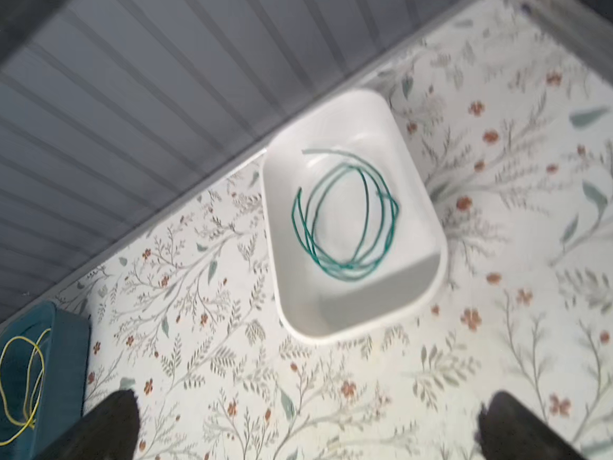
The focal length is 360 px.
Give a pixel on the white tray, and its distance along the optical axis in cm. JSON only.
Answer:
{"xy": [359, 327], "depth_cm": 29.1}

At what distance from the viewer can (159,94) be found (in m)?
0.471

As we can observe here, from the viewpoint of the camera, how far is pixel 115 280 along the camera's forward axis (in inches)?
23.44

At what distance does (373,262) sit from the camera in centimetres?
37.1

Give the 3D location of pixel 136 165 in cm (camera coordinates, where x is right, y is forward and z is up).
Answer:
(-26.4, 55.3, 9.6)

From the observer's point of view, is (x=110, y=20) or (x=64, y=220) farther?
(x=64, y=220)

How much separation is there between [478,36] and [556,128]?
0.509 ft

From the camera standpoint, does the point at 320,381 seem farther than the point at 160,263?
No

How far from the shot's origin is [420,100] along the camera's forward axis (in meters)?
0.422

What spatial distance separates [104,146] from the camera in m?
0.514

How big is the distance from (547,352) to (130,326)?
20.37 inches

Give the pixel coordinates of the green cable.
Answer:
[341, 267]

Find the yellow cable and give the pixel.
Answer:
(34, 376)

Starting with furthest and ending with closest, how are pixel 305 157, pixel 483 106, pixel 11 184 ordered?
pixel 11 184, pixel 305 157, pixel 483 106

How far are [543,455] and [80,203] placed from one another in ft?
2.183

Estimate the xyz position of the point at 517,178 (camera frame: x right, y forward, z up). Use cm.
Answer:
(20.1, 33.4, 4.7)

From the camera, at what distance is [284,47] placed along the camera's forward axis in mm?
463

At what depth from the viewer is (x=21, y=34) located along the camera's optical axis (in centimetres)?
37.9

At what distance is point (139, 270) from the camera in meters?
0.573

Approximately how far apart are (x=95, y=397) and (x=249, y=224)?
31.5 cm
